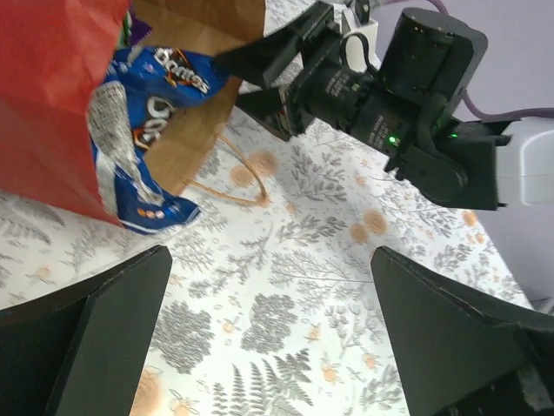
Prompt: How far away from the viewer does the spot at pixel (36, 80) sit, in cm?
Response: 16.6cm

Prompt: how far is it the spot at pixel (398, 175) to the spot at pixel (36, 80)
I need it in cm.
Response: 26.6cm

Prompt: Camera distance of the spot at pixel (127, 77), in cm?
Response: 29.5cm

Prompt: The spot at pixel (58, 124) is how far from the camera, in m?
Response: 0.178m

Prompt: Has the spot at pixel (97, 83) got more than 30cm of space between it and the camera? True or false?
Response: false

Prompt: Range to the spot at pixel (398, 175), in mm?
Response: 300mm

